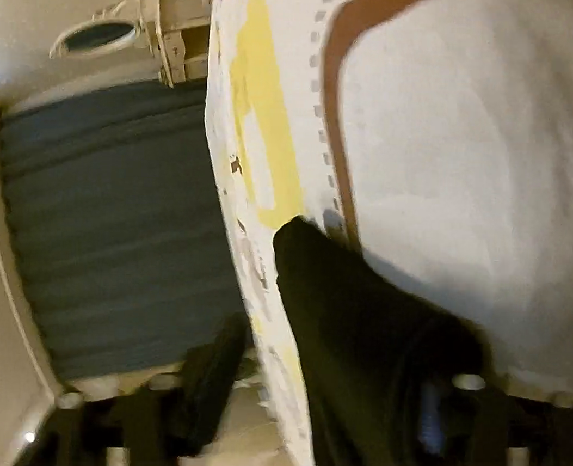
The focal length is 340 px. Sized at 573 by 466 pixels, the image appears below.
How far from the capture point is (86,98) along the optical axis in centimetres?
265.3

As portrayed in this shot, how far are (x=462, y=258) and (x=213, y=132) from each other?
3.384ft

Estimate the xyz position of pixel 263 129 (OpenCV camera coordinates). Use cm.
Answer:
(-2.3, -9.7, 30.3)

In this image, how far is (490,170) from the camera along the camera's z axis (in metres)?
0.077

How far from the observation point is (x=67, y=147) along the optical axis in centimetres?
267.3

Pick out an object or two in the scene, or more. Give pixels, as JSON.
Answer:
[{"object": "pants", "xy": [362, 333]}]

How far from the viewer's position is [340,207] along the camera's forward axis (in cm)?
18.0

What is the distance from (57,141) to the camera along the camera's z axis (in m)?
2.645

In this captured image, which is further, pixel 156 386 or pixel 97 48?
pixel 97 48

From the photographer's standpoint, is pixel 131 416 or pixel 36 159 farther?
pixel 36 159

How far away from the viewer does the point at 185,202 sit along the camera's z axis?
2.928 meters

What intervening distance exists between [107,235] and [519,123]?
3249 millimetres

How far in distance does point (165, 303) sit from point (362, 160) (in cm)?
312.6

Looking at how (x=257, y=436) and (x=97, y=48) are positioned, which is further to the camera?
(x=97, y=48)

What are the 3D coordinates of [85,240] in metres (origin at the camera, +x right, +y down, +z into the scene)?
(-1.915, 0.068, 2.769)

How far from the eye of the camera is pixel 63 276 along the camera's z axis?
2741mm

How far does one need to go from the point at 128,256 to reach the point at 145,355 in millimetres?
988

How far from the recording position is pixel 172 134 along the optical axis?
285.3 cm
